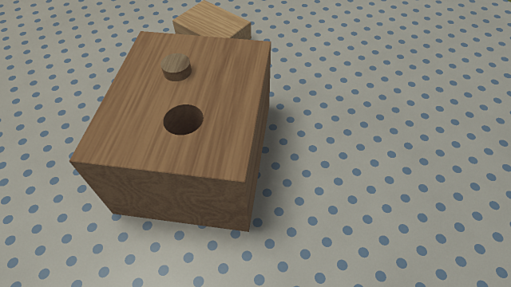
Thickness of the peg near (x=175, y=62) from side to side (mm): 21
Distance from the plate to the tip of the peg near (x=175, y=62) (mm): 8
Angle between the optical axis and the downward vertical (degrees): 36
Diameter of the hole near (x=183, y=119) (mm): 26
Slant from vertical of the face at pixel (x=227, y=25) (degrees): 90
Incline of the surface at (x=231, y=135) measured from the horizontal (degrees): 0
